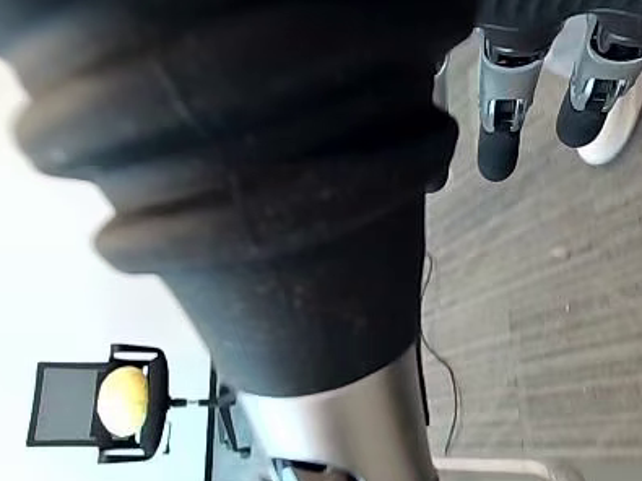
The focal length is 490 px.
Tell me how far into the scene pixel column 421, row 439 sits, measured from the camera. (Unit: centimetres)
6.8 cm, roughly.
Please report the distance between the lens and pixel column 182, row 192. (Unit: centimetres)
Maybe 5.5 cm.
Is pixel column 595, row 299 farther from the camera than pixel column 327, row 181, or is it the other way around?
Farther: pixel column 595, row 299
what is distance of pixel column 293, row 387 to the camera
(Unit: centimetres)
Somewhere near 6.1 cm.
